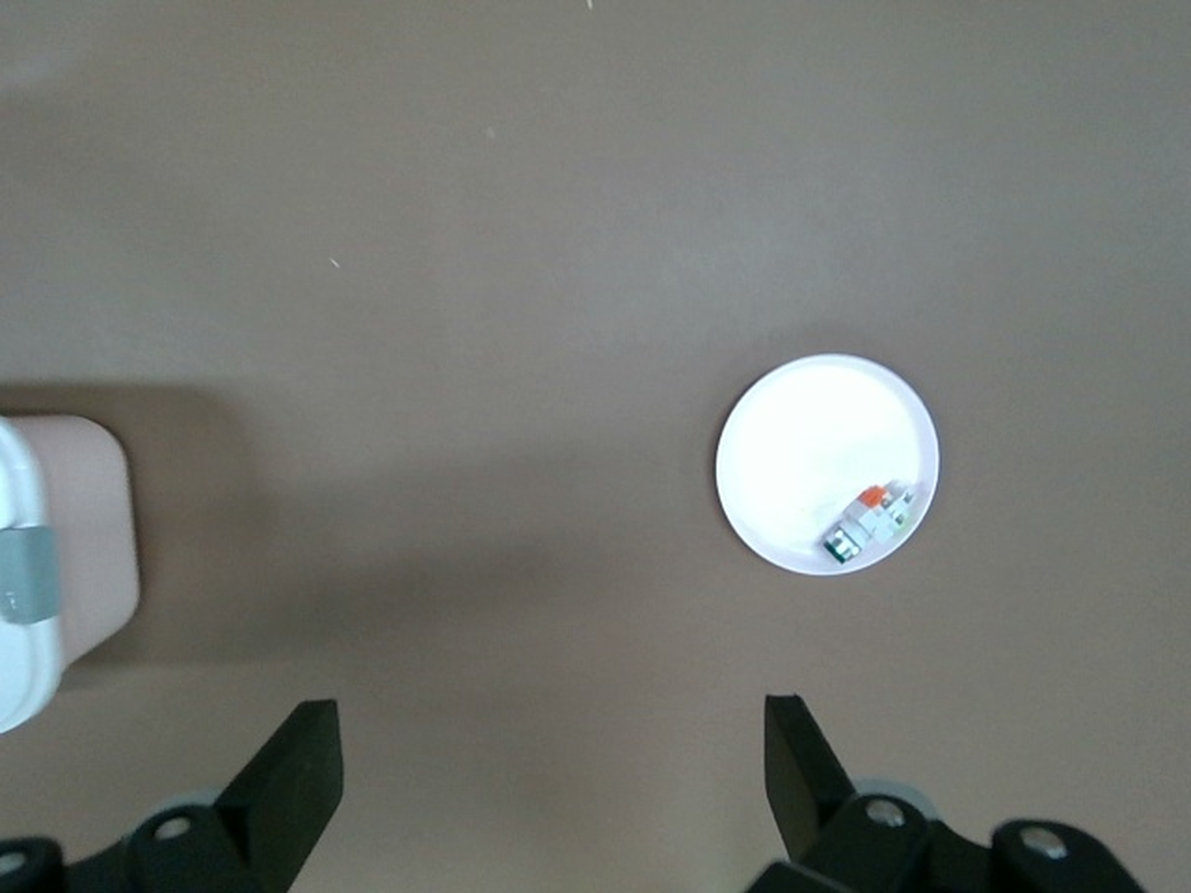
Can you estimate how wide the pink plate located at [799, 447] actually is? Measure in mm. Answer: 186 mm
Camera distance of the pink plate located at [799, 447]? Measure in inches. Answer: 23.9 in
